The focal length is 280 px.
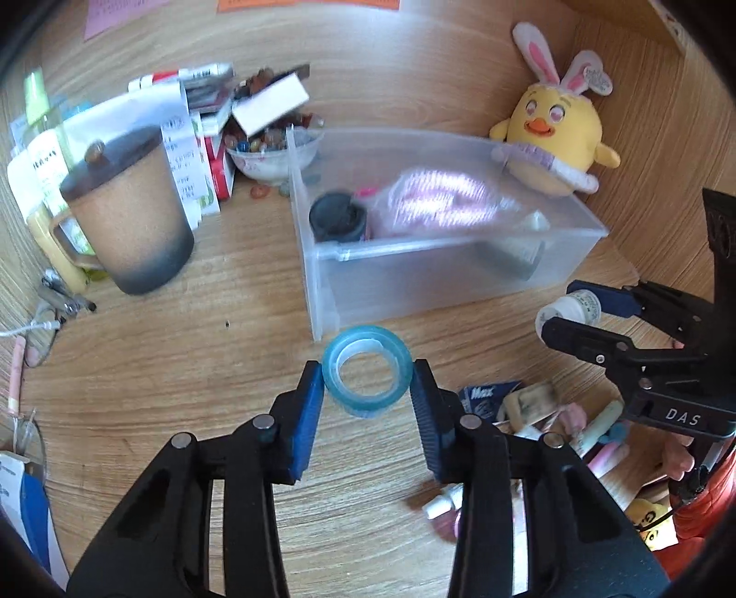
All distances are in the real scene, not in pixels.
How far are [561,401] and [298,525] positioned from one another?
191 mm

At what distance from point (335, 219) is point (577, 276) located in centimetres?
27.9

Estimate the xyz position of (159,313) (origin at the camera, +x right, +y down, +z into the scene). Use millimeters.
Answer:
(-160, 12, 174)

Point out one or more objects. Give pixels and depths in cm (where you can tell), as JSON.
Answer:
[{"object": "bead bowl", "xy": [271, 157], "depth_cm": 23.1}, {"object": "lidded brown mug", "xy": [129, 216]}, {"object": "clear plastic bin", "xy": [460, 281]}]

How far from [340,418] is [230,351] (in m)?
0.08

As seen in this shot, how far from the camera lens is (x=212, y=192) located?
9.22 inches

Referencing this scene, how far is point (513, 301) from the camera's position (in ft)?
0.71

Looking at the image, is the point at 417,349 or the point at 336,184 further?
the point at 336,184

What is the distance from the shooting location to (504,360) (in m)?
0.18

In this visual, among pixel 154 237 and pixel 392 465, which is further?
pixel 154 237

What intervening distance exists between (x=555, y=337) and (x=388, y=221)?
108mm

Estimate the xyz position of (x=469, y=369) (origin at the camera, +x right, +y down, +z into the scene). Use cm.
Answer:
(6.8, 4.8, 17.6)

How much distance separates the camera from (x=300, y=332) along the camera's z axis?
181mm

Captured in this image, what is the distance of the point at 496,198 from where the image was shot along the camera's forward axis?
0.430 ft

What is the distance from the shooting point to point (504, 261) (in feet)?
0.56

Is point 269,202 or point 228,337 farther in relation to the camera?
point 269,202

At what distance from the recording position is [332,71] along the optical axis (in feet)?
0.85

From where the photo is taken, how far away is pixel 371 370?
17.0cm
